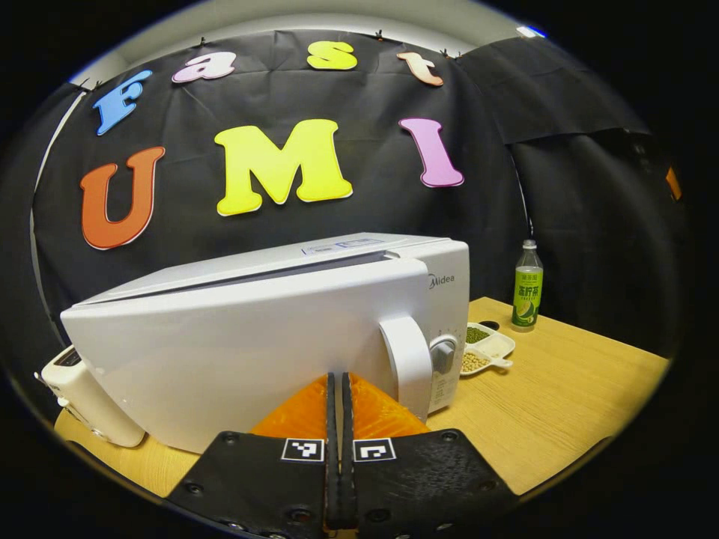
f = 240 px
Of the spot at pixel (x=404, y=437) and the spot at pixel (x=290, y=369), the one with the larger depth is the spot at pixel (x=290, y=369).
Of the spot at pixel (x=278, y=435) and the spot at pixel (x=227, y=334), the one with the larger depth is the spot at pixel (x=227, y=334).
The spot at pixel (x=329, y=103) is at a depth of 54.3 cm.
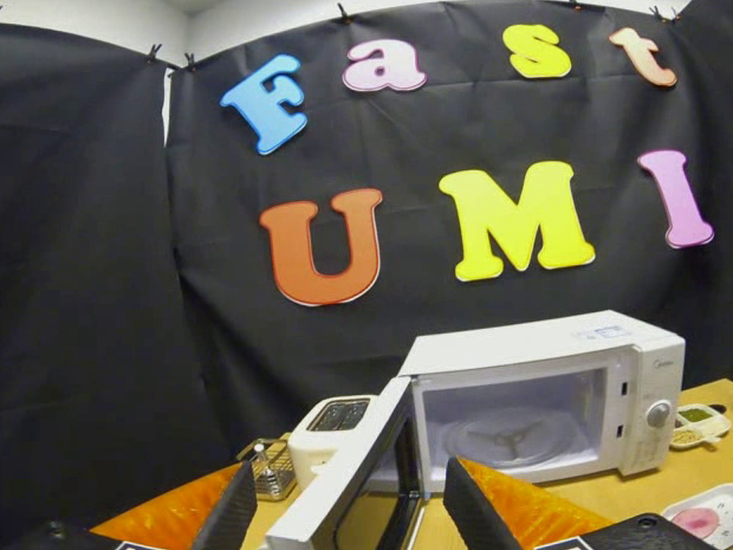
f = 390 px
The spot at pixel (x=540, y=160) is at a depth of 81.1 cm.
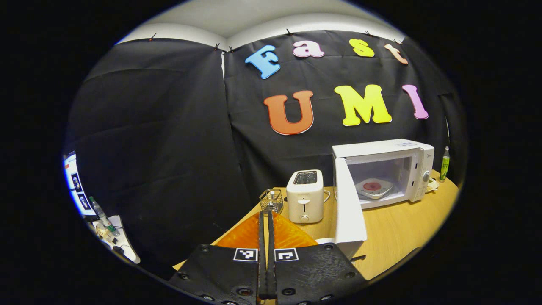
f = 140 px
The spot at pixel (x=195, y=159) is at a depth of 66.9 cm.
